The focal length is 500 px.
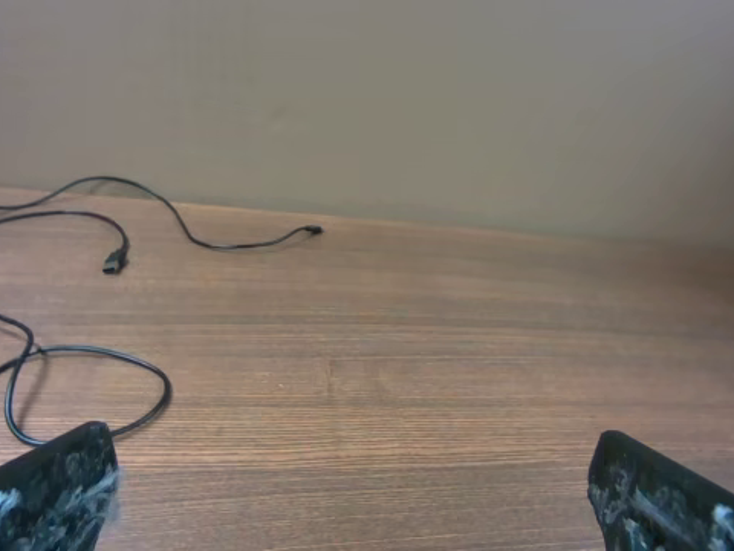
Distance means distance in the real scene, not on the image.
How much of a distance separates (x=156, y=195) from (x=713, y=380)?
61.7cm

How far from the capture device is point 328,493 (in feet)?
0.934

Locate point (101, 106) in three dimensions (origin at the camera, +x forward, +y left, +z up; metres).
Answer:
(0.534, 0.290, 0.184)

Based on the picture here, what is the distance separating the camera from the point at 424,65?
57.0cm

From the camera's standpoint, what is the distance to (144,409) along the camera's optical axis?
0.314 m

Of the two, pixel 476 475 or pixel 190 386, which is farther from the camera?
pixel 190 386

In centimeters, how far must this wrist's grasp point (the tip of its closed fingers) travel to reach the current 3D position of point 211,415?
25.2

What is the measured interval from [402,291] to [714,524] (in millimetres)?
436

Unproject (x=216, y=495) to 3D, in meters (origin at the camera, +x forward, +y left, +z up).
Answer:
(0.271, 0.083, -0.121)

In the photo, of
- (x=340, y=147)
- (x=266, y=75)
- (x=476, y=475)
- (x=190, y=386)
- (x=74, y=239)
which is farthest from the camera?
(x=340, y=147)

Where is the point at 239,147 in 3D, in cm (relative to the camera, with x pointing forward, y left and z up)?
(58.3, 15.1, 15.0)

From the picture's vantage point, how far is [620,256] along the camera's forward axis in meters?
0.685

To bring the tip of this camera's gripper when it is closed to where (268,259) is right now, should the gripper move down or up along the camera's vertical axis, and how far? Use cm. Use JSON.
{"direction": "up", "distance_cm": 5.0}

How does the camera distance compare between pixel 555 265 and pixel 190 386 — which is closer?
pixel 190 386

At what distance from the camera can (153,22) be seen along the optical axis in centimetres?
50.2

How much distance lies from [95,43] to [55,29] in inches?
1.45

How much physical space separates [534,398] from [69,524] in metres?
0.363

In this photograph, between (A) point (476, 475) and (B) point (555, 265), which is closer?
(A) point (476, 475)

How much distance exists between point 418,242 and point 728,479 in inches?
14.57

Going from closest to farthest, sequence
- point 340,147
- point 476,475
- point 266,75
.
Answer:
point 476,475 → point 266,75 → point 340,147

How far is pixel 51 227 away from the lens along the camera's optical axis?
487 millimetres

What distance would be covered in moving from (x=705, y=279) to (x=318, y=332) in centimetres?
55.9

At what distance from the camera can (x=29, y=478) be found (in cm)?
7.0

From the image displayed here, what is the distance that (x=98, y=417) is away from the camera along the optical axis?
0.301 m

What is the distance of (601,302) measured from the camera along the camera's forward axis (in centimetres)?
55.6

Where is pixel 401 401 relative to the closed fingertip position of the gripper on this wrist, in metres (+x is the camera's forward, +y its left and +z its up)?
(0.267, -0.027, -0.058)

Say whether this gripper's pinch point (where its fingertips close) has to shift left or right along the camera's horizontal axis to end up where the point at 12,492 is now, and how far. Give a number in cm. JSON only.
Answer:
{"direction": "left", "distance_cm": 4.6}
